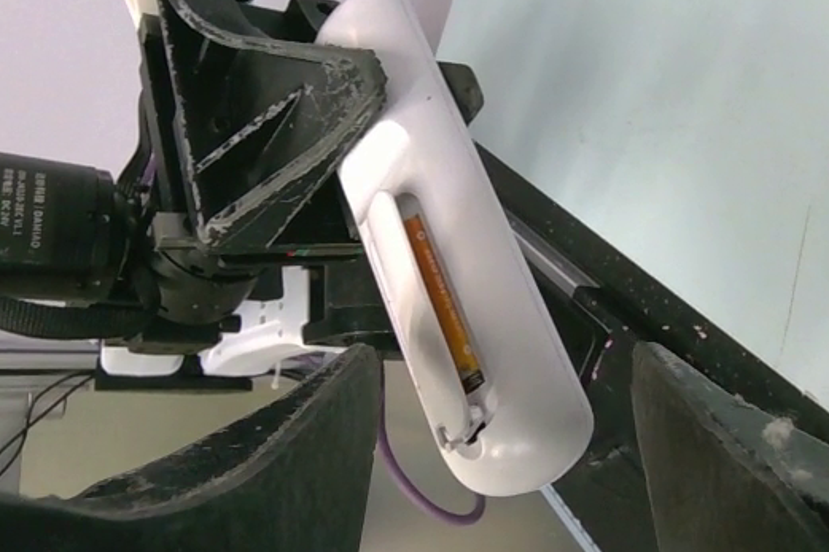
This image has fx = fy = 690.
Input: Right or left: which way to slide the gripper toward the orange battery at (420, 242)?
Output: Left
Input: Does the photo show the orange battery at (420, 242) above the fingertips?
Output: Yes
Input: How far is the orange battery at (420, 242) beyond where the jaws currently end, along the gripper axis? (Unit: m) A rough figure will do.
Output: 0.03 m
